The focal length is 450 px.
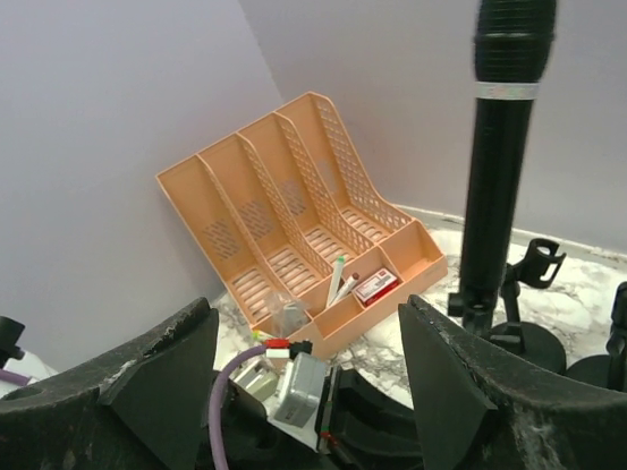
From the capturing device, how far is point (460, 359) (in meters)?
0.09

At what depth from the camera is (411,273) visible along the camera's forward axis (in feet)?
2.53

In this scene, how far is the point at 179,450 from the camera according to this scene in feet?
0.35

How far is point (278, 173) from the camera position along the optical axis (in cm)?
88.4

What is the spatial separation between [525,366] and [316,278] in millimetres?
767

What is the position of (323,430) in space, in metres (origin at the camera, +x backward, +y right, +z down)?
(-0.328, 0.008, 0.147)

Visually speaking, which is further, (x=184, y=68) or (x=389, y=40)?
(x=184, y=68)

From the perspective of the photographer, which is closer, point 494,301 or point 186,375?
point 186,375

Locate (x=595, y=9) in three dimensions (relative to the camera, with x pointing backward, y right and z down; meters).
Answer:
(-0.496, 0.319, -0.255)

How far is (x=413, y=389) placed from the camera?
12.3 centimetres

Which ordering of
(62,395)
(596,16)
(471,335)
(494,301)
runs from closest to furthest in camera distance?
1. (62,395)
2. (471,335)
3. (494,301)
4. (596,16)

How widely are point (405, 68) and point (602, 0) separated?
0.29 meters

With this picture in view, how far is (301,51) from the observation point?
846 mm

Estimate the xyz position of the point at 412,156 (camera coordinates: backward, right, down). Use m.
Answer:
(-0.837, 0.186, -0.147)

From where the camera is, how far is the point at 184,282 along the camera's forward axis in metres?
0.91

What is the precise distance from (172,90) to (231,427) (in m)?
0.64

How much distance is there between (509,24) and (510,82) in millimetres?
31

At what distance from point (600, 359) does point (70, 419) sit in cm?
62.2

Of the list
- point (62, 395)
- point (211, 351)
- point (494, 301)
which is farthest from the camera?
point (494, 301)

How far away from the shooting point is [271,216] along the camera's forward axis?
917 millimetres

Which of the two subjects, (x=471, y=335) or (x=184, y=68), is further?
(x=184, y=68)

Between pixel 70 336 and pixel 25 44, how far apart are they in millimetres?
467

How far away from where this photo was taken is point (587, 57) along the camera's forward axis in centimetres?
53.1
